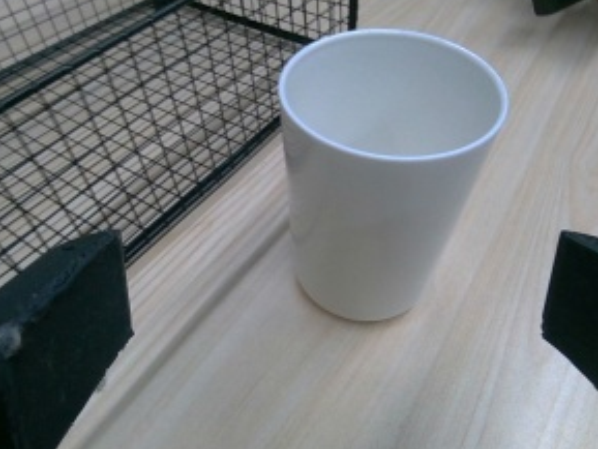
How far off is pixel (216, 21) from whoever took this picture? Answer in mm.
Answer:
376 mm
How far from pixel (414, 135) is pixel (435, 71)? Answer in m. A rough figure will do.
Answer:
0.03 m
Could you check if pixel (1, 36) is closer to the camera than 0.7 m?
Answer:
yes
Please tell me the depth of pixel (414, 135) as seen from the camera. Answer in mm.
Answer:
186 mm
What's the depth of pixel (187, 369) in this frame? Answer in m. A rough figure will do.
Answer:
0.18 m
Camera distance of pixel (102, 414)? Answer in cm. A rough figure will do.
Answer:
17 cm
